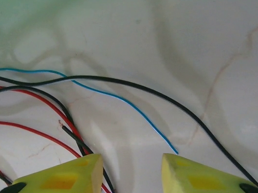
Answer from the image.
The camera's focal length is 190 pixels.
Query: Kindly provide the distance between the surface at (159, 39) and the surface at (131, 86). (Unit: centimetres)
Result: They're about 3.9 cm apart.
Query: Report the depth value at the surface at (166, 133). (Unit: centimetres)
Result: About 14.8 cm.
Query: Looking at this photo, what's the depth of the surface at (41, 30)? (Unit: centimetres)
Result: The depth is 14.8 cm.
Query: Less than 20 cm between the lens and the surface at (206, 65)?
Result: Yes
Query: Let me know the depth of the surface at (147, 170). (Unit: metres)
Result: Around 0.163 m.
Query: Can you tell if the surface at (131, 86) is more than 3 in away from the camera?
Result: Yes
